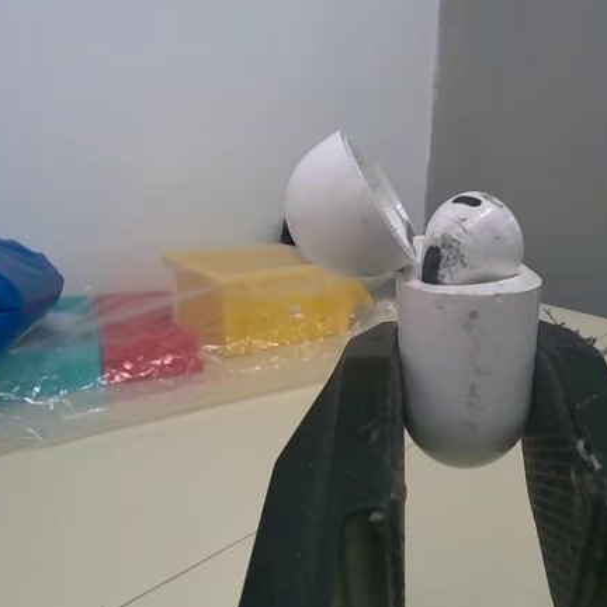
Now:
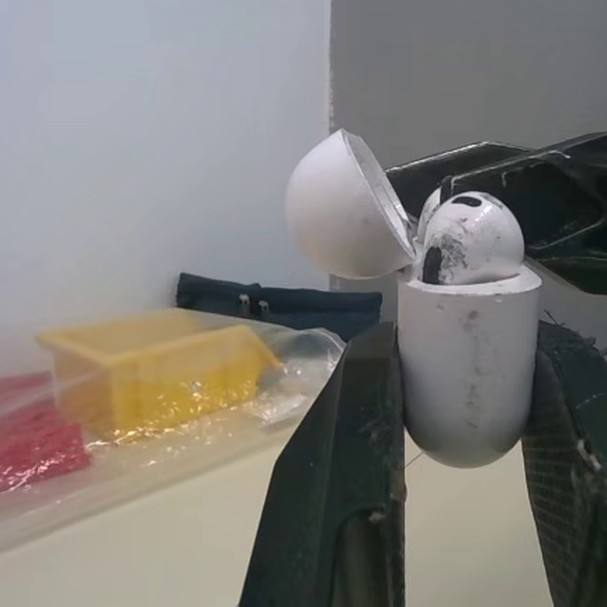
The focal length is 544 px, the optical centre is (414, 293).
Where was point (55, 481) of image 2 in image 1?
[177, 373]
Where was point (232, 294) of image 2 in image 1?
hidden
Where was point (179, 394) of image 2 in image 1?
[282, 313]
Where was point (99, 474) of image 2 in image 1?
[213, 372]
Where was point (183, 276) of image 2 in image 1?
hidden
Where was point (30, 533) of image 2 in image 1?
[157, 410]
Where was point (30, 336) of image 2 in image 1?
[157, 252]
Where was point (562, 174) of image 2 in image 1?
moved
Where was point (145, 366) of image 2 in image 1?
[254, 285]
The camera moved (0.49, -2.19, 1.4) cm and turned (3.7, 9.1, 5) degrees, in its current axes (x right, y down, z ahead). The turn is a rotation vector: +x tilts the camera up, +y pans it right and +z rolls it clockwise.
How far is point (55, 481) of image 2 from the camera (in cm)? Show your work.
Same point in image 1: (177, 373)
Lens distortion: too large to triangulate
Depth ≈ 35.8 cm
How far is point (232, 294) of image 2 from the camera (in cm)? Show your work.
Same point in image 1: hidden, so can't triangulate
Depth ≈ 67.1 cm
